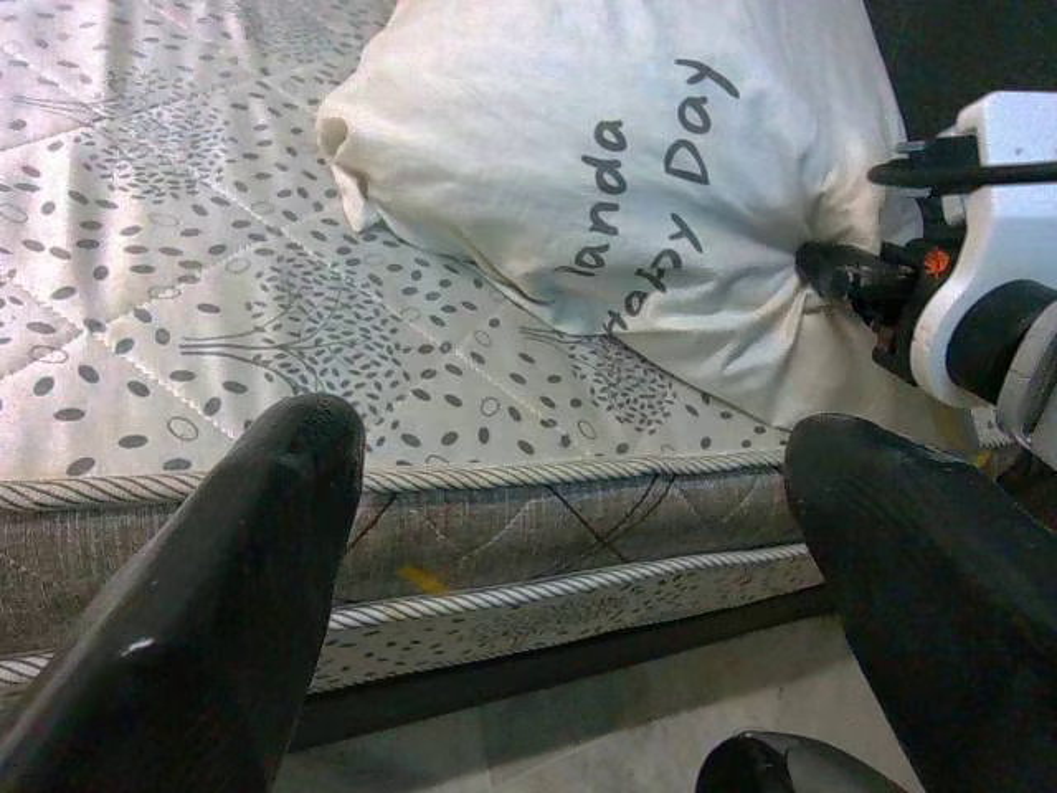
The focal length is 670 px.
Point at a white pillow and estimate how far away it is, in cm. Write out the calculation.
Position in the image: (633, 161)
Edge pixels: (349, 219), (879, 219)
Span in pixels = 879 - 349 = 530 px
Physical span ≈ 25.3 cm
Depth = focal length · physical span / span in pixels = 670 · 25.3 / 530 = 32.0 cm
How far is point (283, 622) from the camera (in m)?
0.071
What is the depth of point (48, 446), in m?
0.216
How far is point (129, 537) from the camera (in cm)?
22.0
